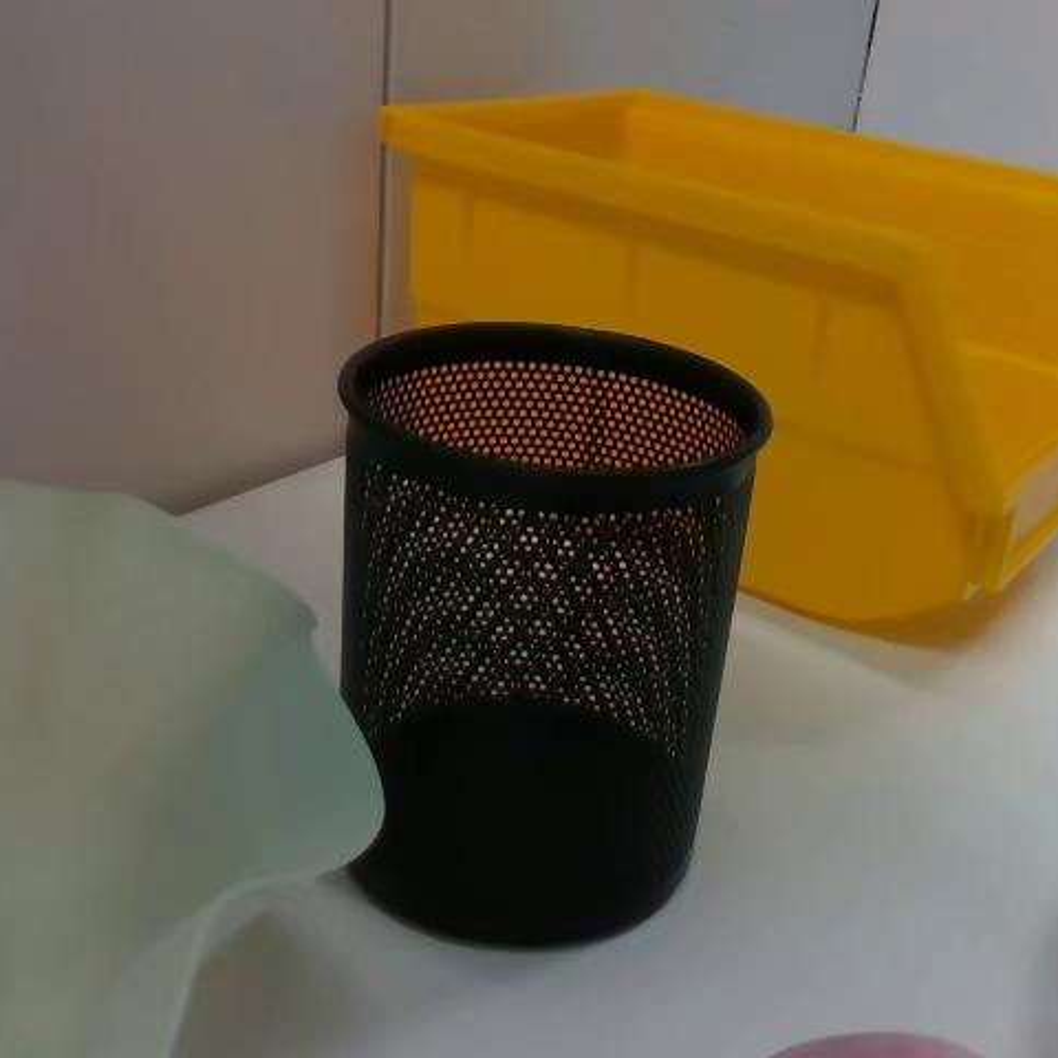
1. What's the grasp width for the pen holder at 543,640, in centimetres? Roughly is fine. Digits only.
8
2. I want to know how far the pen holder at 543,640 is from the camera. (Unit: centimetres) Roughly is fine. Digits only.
24
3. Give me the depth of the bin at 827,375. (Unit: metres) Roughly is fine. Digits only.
0.36
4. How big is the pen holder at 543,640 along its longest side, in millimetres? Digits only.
129
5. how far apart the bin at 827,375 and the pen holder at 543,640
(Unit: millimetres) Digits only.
152
